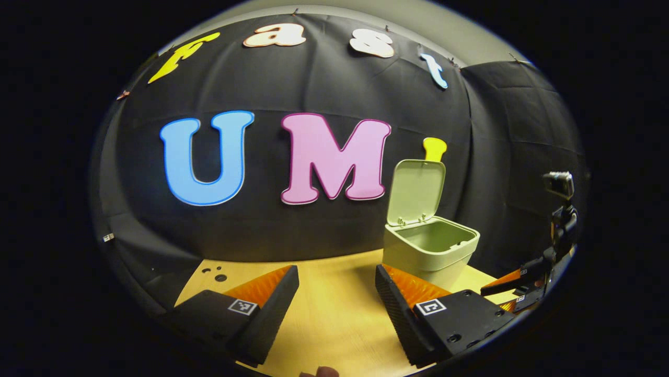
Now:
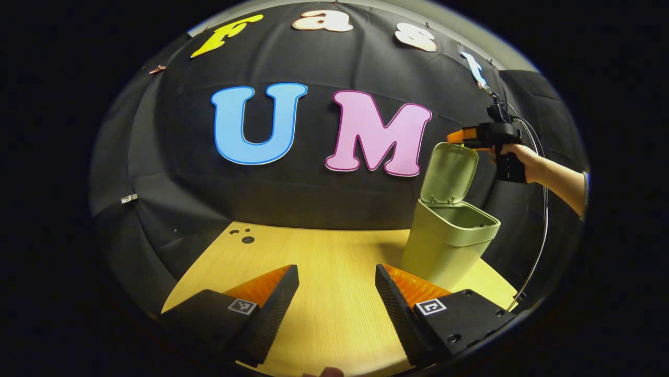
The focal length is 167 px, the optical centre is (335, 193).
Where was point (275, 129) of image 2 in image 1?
[224, 165]
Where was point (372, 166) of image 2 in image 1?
[332, 195]
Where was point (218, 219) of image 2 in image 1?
[189, 258]
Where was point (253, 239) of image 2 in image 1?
[225, 276]
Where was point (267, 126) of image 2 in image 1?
[216, 162]
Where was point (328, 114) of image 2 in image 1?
[278, 143]
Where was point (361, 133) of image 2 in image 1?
[315, 161]
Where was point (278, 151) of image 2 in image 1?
[230, 189]
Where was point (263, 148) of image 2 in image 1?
[215, 187]
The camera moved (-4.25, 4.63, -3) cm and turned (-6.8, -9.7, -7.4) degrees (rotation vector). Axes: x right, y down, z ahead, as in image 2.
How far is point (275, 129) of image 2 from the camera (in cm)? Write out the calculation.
In image 1: (224, 165)
Lens distortion: too large to triangulate
Estimated depth ≈ 44.7 cm
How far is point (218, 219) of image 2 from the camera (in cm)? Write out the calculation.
In image 1: (189, 258)
Lens distortion: too large to triangulate
Estimated depth ≈ 60.0 cm
